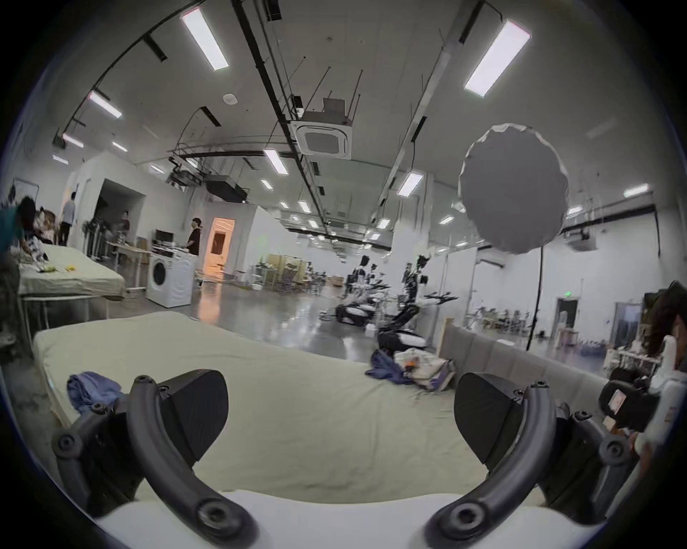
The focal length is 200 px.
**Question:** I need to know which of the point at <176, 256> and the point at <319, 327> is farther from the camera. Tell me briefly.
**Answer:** Looks like the point at <319, 327>.

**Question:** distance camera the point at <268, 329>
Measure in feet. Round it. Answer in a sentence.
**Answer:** It's roughly 10 ft from the lens.

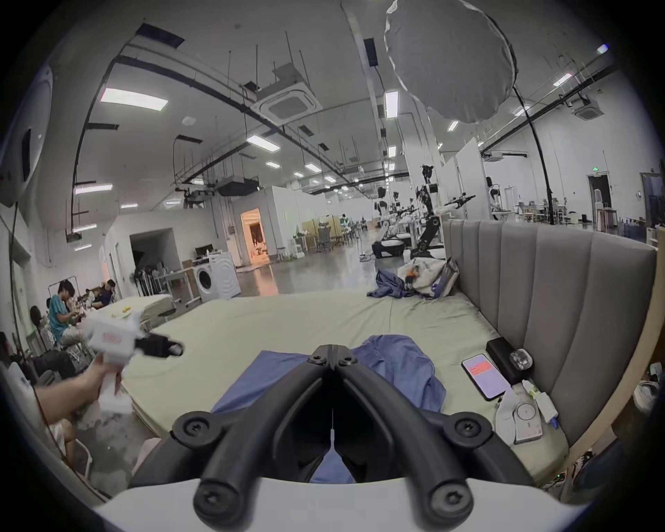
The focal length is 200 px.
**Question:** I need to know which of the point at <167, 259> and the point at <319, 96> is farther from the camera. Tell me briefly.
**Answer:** Looks like the point at <167, 259>.

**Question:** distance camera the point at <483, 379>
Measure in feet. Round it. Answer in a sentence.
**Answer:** It's roughly 1 ft from the lens.

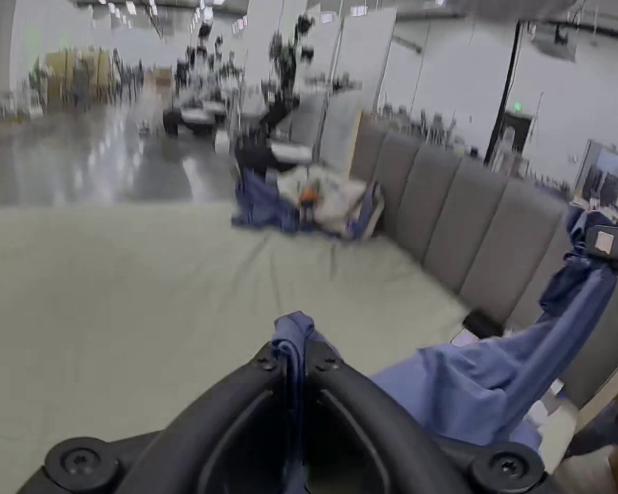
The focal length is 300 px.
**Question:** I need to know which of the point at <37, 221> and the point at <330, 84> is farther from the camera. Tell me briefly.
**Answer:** Looks like the point at <330, 84>.

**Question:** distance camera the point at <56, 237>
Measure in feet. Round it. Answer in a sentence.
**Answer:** It's roughly 2 ft from the lens.

